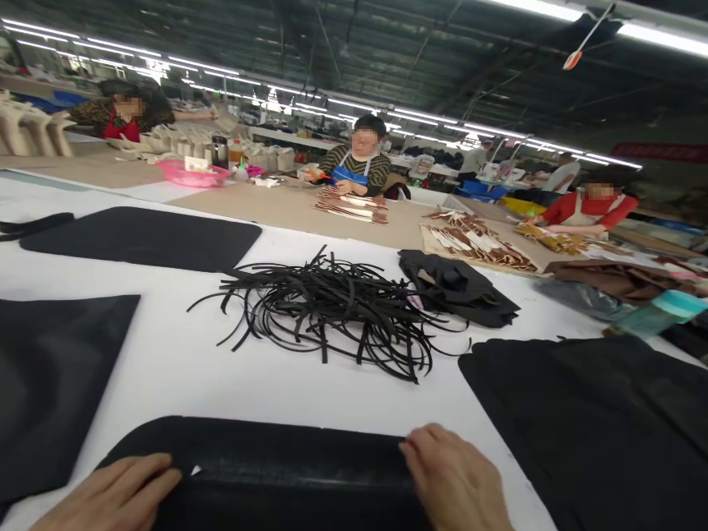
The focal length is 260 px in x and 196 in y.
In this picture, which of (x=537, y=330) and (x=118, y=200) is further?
(x=118, y=200)

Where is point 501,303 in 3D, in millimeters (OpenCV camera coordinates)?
(378, 126, 673)

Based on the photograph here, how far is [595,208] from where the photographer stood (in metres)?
1.656

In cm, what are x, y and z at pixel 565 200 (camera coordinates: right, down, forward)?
(155.7, -64.0, 185.2)

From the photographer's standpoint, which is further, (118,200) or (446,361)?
(118,200)

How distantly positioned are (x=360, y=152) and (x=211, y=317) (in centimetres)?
136.7

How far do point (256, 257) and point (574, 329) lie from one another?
0.897 metres

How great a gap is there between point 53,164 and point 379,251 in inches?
55.06

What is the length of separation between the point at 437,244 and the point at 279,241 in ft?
2.102

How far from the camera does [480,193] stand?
4.864 m

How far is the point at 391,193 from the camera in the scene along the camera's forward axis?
212.3cm

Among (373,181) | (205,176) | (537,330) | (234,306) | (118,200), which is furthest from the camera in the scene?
(373,181)

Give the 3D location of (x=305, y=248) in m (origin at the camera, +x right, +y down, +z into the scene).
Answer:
(-0.143, -0.068, 0.753)

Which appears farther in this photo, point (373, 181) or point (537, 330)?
point (373, 181)

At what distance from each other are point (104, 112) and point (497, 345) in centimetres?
254.0

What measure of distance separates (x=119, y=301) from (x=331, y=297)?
0.374 metres

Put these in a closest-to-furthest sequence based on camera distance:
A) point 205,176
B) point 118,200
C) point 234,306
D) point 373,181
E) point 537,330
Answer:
point 234,306 < point 537,330 < point 118,200 < point 205,176 < point 373,181

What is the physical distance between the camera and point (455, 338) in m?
0.561

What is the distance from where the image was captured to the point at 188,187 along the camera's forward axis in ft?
3.382

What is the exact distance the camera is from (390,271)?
754 millimetres

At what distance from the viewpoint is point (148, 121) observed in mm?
1644

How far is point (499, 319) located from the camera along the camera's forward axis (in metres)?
0.622

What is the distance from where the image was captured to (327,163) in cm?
149.0
